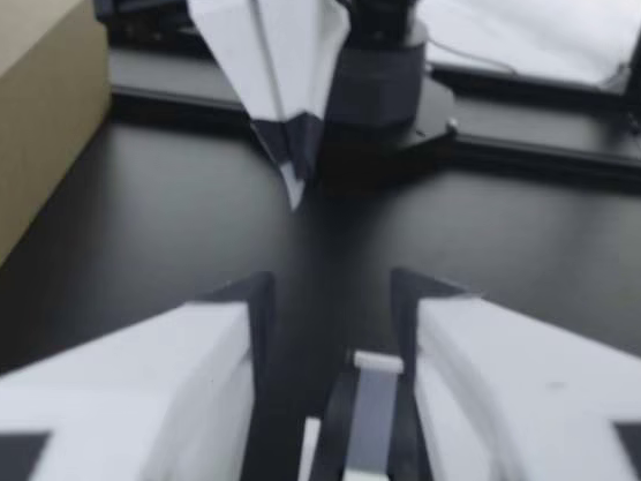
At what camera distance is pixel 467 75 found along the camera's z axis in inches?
31.57

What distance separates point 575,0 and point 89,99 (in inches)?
22.53

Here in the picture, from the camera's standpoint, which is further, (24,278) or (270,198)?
(270,198)

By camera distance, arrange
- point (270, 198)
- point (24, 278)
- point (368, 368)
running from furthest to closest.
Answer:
point (270, 198) → point (24, 278) → point (368, 368)

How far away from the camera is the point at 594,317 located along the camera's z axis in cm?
51.7

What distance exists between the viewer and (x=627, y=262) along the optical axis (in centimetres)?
57.6

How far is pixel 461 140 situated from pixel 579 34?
0.304 m

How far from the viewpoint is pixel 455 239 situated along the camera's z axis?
1.891 feet

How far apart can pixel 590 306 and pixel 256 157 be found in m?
0.303

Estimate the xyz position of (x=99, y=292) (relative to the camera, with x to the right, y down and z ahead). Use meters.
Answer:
(-0.145, 0.034, 0.489)

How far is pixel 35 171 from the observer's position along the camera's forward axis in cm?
53.1

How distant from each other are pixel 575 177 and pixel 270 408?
0.396m

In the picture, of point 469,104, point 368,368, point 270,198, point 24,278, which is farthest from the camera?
point 469,104

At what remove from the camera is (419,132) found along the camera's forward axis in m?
0.667

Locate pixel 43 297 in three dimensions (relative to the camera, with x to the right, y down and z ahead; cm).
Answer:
(-17.9, 3.7, 48.1)

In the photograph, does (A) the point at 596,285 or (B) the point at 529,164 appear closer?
(A) the point at 596,285

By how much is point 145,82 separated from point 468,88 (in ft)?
1.121

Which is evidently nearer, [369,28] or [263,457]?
[263,457]

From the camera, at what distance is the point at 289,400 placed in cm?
43.2

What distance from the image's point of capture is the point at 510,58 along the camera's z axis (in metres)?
0.871

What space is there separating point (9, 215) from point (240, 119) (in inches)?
9.64

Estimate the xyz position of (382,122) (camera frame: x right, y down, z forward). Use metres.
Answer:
(0.056, -0.106, 0.664)

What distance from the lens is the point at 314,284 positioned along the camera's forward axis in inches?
20.36
